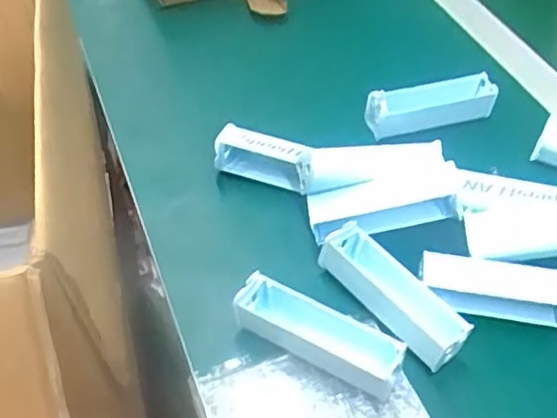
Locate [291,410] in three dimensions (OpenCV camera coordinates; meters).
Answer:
(0.007, 0.115, 0.353)

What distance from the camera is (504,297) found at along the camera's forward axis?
38.8cm

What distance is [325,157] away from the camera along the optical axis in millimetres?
412

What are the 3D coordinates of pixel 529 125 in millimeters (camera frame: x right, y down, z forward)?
(194, -64, 484)

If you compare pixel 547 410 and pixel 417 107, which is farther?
pixel 417 107

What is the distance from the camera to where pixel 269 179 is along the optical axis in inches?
18.21

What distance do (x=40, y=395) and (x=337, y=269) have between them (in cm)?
19.3

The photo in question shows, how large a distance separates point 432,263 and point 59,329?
0.229m

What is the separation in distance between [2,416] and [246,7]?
1.399ft

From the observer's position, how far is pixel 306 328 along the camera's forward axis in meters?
0.381

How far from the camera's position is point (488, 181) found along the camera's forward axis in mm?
438

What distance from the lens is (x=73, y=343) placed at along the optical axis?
1.166 feet

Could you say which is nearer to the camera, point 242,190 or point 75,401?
point 75,401

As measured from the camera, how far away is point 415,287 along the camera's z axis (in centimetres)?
38.7

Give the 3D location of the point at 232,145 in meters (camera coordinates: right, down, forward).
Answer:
(-0.034, -0.047, 0.458)

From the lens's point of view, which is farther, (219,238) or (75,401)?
(219,238)

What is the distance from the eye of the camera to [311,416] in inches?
13.84

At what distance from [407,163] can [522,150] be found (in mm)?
120

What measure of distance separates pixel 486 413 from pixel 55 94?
342 millimetres

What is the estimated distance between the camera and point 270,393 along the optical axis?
0.361 m

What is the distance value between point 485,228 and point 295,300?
0.137m
